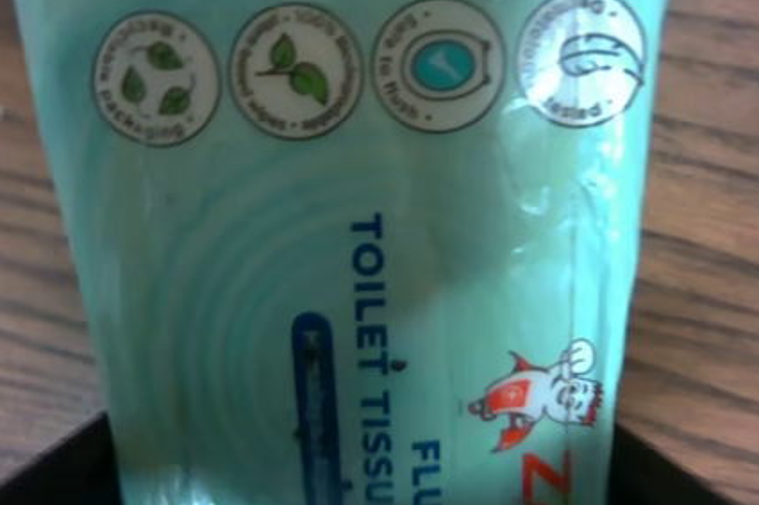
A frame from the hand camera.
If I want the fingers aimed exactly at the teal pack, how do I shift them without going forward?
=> 1 mm left; 60 mm up
